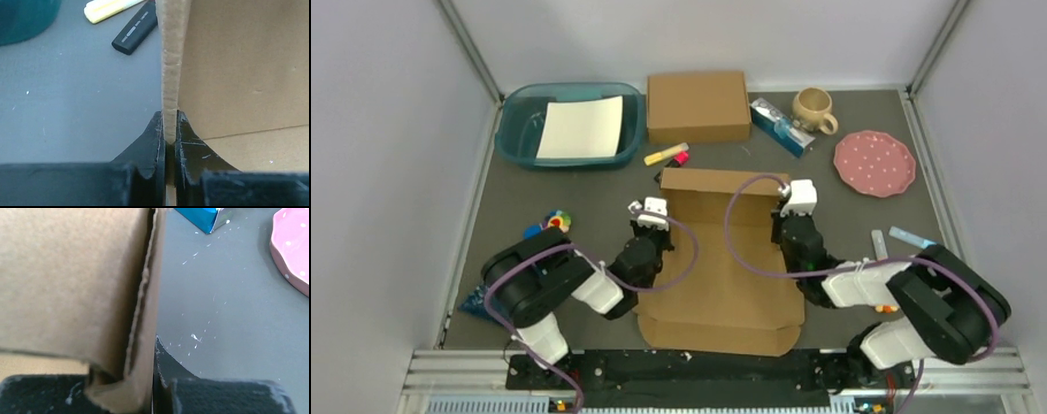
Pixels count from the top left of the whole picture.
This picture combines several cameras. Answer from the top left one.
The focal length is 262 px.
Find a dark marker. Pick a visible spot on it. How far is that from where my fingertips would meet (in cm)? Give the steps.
Where the fingertips would meet: at (171, 118), depth: about 14.9 cm
Dark marker: at (135, 33), depth: about 27.0 cm
Forward = object depth - fingertip depth = 27.0 - 14.9 = 12.1 cm
Right of the fingertips: about -3.7 cm
Down from the fingertips: about -7.2 cm
Total distance = sqrt(forward^2 + right^2 + down^2) = sqrt(12.1^2 + (-3.7)^2 + (-7.2)^2) = 14.6 cm
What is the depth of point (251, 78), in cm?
16.7
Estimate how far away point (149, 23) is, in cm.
27.8
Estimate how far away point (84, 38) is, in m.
0.283
